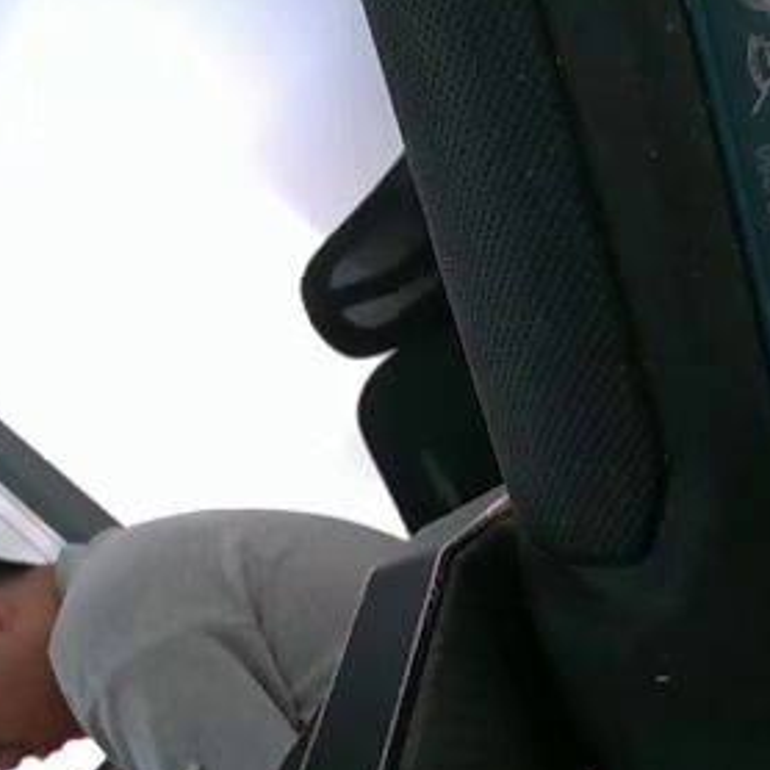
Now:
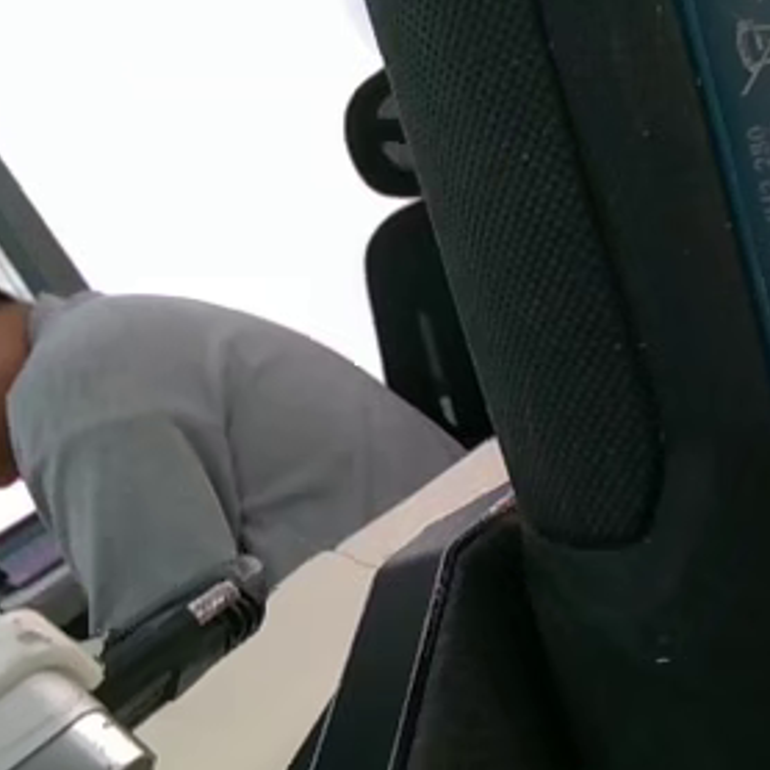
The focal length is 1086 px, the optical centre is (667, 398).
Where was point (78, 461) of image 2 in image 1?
[126, 695]
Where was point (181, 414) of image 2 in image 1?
[211, 623]
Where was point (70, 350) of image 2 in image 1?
[93, 593]
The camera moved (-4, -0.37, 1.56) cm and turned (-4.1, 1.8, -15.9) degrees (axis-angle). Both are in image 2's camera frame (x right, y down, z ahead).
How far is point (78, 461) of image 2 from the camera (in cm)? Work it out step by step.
Same point in image 1: (126, 695)
Lens distortion: too large to triangulate
Depth: about 88.5 cm
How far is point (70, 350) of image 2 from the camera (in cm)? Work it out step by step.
Same point in image 1: (93, 593)
Lens distortion: too large to triangulate
Depth: about 92.7 cm
